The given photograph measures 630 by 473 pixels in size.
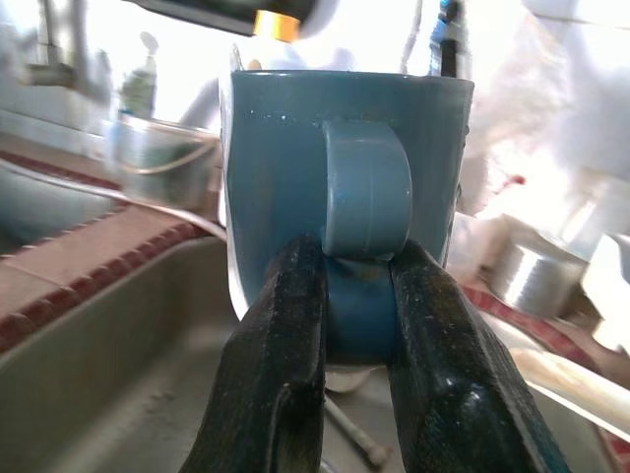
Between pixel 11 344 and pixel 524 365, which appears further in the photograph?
pixel 524 365

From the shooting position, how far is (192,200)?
18.31 inches

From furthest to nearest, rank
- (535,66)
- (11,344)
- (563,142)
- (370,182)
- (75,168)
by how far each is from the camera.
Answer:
(75,168)
(563,142)
(535,66)
(11,344)
(370,182)

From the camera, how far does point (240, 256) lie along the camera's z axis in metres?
0.12

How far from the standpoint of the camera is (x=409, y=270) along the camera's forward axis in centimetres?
7.9

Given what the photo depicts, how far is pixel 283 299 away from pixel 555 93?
334 millimetres

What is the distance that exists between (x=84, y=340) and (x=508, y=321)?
0.40 metres

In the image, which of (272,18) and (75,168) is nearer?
(272,18)

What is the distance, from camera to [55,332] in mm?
287

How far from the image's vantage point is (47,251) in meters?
0.35

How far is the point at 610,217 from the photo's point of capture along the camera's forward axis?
15.41 inches

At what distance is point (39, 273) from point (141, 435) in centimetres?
18.1

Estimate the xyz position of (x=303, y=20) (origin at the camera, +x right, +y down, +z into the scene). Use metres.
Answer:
(-0.015, -0.241, 0.456)

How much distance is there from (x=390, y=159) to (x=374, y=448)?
0.41 m

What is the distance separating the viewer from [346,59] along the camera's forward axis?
467mm

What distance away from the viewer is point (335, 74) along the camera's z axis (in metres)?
0.09

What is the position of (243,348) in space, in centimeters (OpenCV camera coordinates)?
(-1.1, 1.9, 6.2)

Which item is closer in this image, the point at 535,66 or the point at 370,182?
the point at 370,182

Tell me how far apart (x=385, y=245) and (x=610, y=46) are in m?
0.47

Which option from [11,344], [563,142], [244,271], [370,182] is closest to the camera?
[370,182]

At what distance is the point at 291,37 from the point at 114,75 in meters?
0.21

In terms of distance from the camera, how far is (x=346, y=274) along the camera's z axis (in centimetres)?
8.0

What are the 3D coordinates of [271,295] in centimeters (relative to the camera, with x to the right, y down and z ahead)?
(-0.8, 1.2, 7.2)
